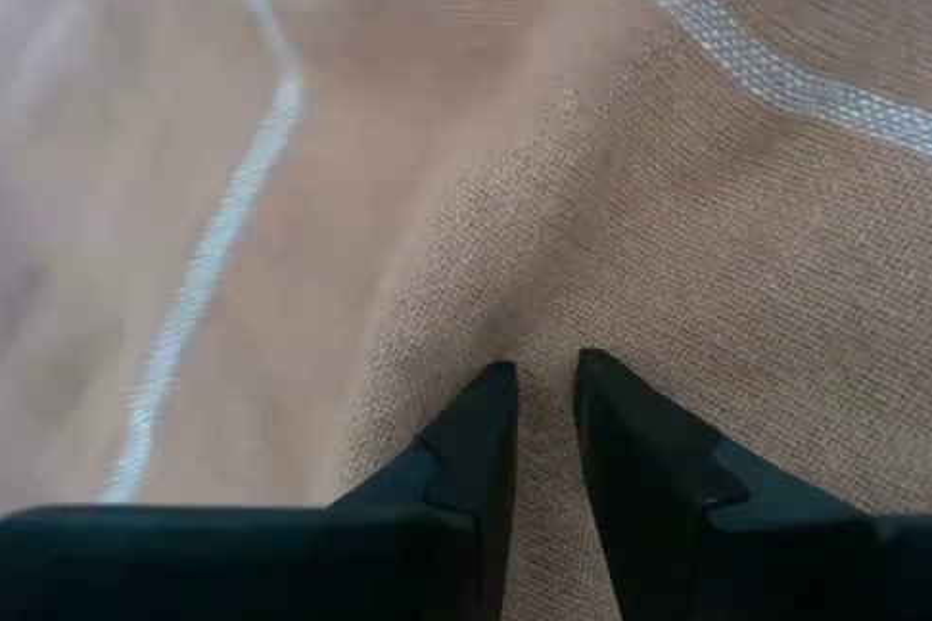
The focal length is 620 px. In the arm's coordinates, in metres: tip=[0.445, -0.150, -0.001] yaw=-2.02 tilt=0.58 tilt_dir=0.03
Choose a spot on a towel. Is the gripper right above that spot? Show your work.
Towel: pixel (541, 326)
Spot straight below the gripper: (549, 393)
Error right in the image ~ 0.000 m
Error up in the image ~ 0.011 m
Image right, in the arm's axes = (cos(yaw), sin(yaw)) = (cos(-2.02), sin(-2.02)) = (-0.434, -0.901)
Image up, in the arm's axes = (-sin(yaw), cos(yaw)) = (0.901, -0.434)
Move = error right * image right + error up * image up = 0.000 * (-0.434, -0.901) + 0.011 * (0.901, -0.434) = (0.010, -0.005) m
New position = tip + move = (0.445, -0.150) + (0.010, -0.005) = (0.455, -0.155) m
Length of the move = sqrt(0.010**2 + (-0.005)**2) = 0.011 m
Lined up (within 0.02 m)? 0.011 < 0.02, so yes
